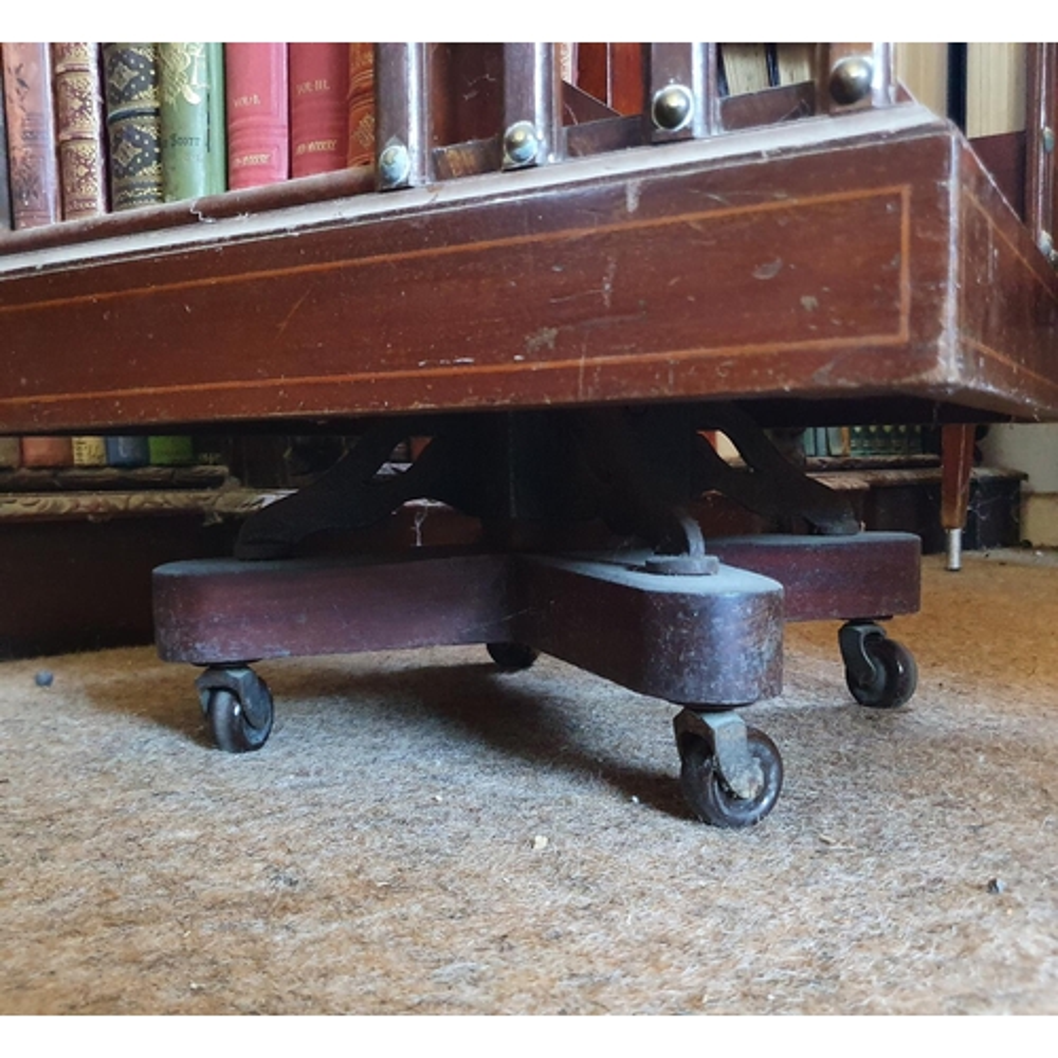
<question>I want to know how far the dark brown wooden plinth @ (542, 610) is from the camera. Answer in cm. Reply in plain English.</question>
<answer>Relative to the camera, the dark brown wooden plinth @ (542, 610) sits at a depth of 92.7 cm.</answer>
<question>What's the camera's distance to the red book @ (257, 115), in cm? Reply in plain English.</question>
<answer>The distance between the lens and the red book @ (257, 115) is 89.8 cm.</answer>
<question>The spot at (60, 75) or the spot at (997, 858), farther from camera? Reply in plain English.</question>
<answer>Comparing the spot at (60, 75) with the spot at (997, 858), the object at greater depth is the spot at (60, 75).</answer>
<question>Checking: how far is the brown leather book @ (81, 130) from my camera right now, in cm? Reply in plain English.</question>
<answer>The image puts the brown leather book @ (81, 130) at a depth of 93.4 cm.</answer>
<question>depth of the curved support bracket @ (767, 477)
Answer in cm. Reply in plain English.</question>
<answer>Measured from the camera, the curved support bracket @ (767, 477) is 102.4 cm away.</answer>
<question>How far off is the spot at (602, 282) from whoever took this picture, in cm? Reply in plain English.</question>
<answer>The image puts the spot at (602, 282) at a depth of 72.0 cm.</answer>
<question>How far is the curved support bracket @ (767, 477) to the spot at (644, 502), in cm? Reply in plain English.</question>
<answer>The Euclidean distance from the curved support bracket @ (767, 477) to the spot at (644, 502) measures 15.1 cm.</answer>
